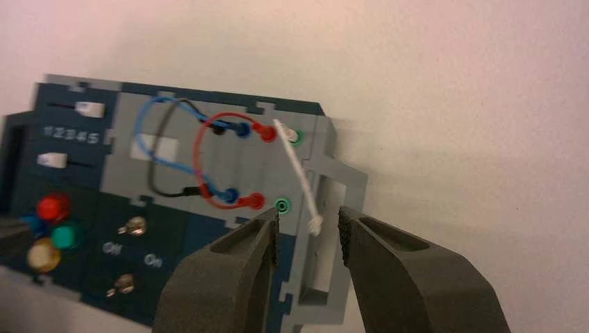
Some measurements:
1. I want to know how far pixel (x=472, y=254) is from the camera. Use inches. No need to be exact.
11
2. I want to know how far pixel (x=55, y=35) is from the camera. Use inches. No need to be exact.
17
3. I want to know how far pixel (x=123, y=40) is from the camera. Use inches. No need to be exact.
16
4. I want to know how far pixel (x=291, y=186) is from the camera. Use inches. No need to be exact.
9
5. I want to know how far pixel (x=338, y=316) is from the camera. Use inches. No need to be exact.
9
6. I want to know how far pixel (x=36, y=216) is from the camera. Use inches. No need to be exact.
12
